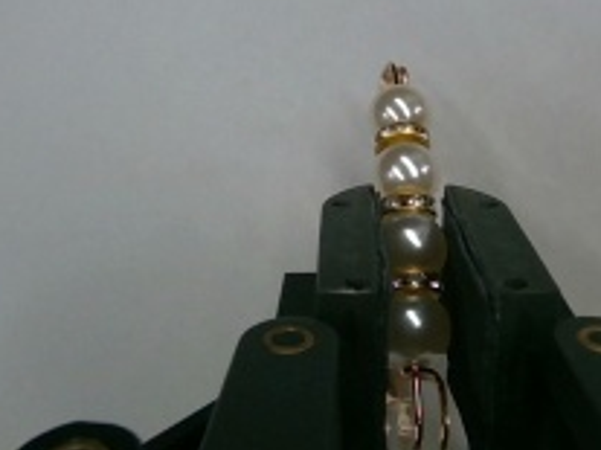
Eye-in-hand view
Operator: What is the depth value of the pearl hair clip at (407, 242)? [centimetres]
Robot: 9.4cm
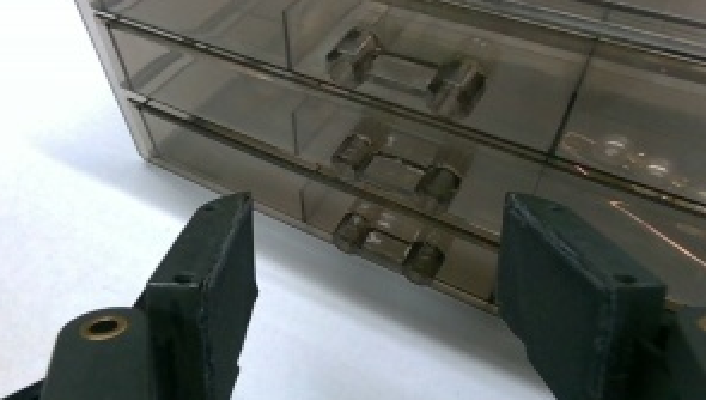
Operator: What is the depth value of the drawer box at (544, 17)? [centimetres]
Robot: 10.1cm
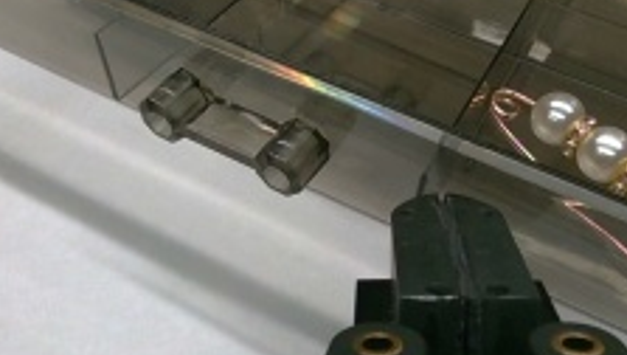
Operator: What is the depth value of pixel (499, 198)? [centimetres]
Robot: 9.0cm
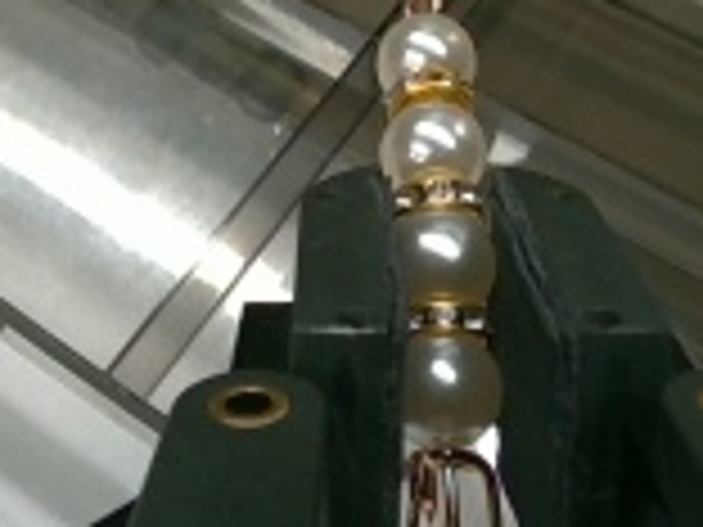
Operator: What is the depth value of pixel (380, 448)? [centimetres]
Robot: 7.7cm
